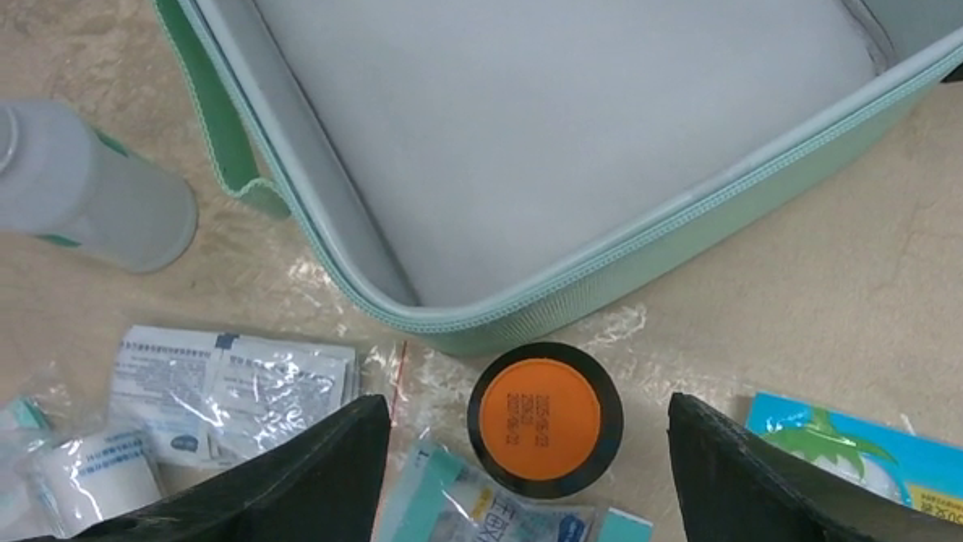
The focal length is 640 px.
<question>how much left or right till im lined up with the white bottle at <77, 192>
Use meters. Just the number. Count right as positive.</question>
<answer>-0.145</answer>
<question>What is the projected distance from the fingertips to the white bottle at <77, 192> along the approach direction (meters)? Just the number.</question>
<answer>0.082</answer>
